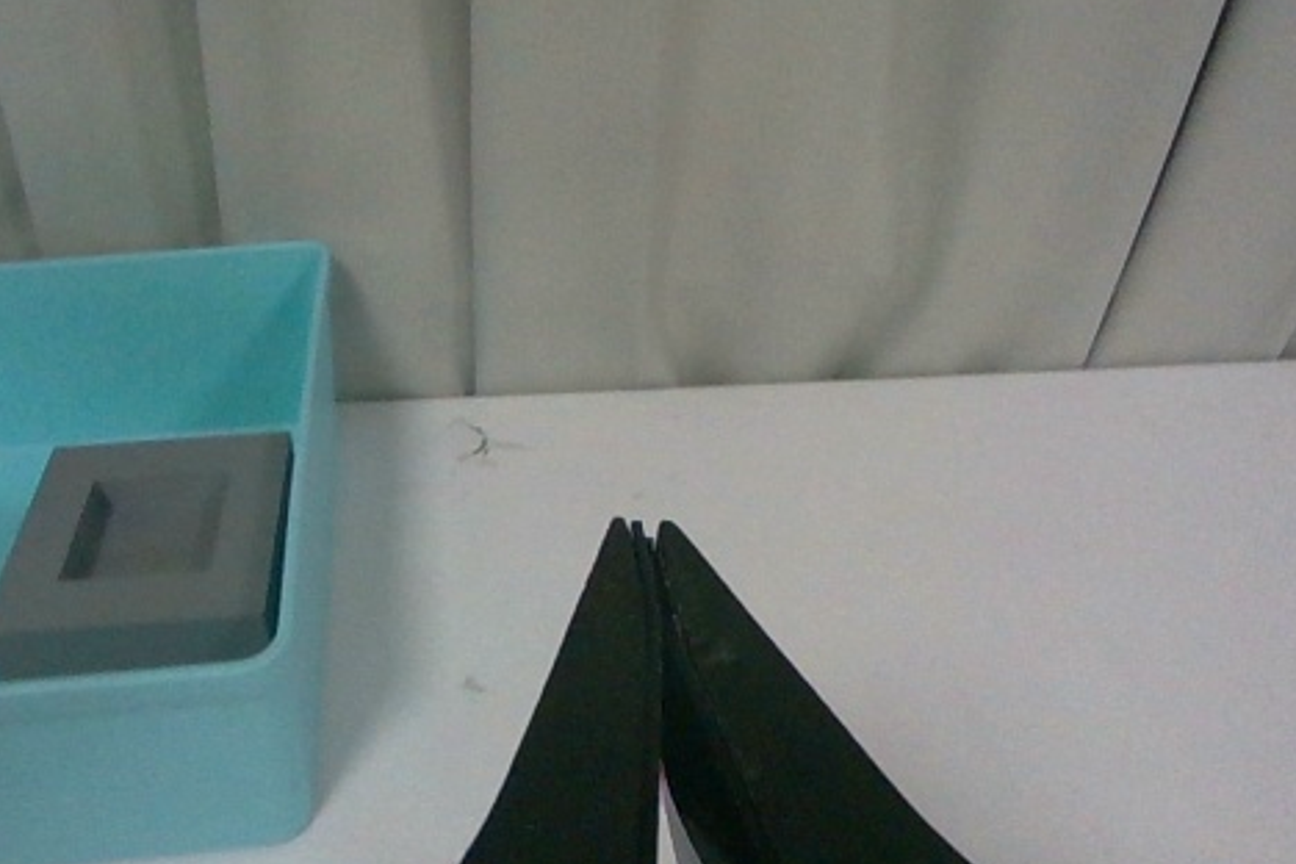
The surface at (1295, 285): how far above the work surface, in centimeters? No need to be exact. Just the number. 6
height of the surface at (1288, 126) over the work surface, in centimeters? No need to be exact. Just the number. 15
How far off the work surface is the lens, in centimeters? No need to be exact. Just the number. 36
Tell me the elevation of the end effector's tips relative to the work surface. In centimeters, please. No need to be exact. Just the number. 28
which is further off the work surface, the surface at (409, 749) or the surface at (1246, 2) surface at (1246, 2)
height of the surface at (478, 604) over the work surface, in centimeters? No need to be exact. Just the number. 0
